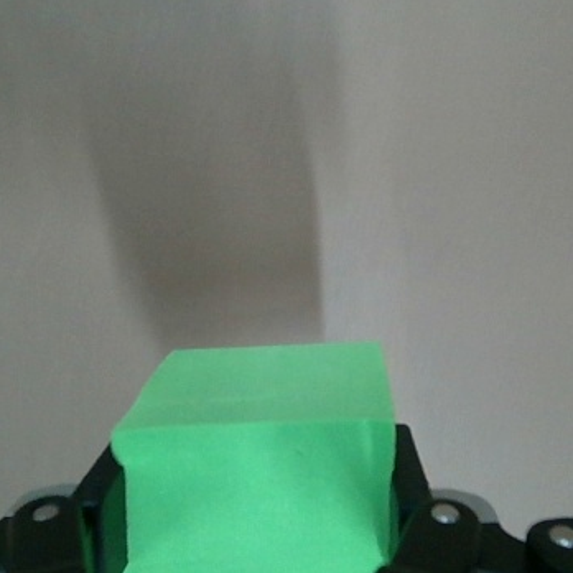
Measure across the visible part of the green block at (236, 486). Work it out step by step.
Real size ≈ 5.4 cm
Opposite edges: (127, 486), (389, 486)
Size in the image = 389 − 127 = 262 px
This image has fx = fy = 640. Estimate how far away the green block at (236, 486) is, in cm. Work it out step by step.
Depth = focal length × real size / size in the image = 640 × 5.4 / 262 = 13.2 cm
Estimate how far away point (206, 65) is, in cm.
22.8
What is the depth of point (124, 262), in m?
0.242
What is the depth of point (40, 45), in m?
0.222
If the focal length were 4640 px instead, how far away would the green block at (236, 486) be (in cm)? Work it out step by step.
Depth = focal length × real size / size in the image = 4640 × 5.4 / 262 = 95.6 cm
